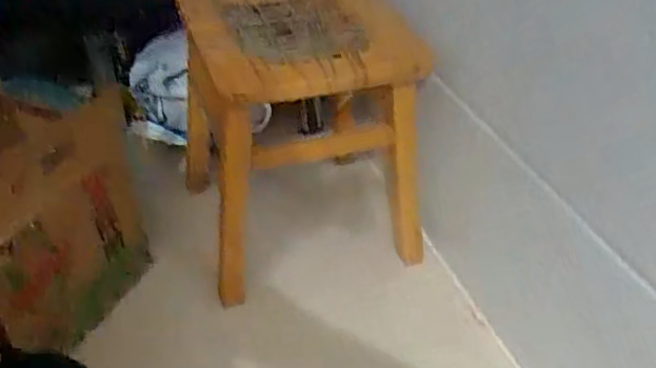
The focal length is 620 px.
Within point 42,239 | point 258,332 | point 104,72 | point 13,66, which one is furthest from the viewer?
point 104,72

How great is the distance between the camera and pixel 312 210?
1.174 meters

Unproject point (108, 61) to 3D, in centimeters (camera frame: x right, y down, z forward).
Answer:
(-53.0, -29.6, 151.1)

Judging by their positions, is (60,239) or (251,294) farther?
(251,294)

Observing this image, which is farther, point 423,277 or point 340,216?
point 340,216

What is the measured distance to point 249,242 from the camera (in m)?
1.051

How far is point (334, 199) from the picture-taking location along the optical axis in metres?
1.179

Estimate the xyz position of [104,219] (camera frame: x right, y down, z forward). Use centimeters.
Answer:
(-32.2, 5.1, 89.0)

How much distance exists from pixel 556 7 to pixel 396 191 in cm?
34.6

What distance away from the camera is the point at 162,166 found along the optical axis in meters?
1.224

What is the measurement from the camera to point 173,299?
3.385ft

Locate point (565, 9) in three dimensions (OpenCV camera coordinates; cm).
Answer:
(30.1, -22.0, 79.7)

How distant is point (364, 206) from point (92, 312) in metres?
0.482

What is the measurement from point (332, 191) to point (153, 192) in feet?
1.189

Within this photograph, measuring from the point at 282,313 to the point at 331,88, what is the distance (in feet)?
1.210

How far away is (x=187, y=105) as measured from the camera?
1.129 m

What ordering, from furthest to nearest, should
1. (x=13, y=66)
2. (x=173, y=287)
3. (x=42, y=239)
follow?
(x=13, y=66) > (x=173, y=287) > (x=42, y=239)

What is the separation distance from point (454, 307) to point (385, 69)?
37.1 cm

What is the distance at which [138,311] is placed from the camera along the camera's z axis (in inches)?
39.79

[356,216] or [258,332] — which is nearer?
[258,332]

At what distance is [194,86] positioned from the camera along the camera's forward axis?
42.59 inches

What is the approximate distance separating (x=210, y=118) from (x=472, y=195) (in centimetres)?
47.9

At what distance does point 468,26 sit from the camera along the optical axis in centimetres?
84.9
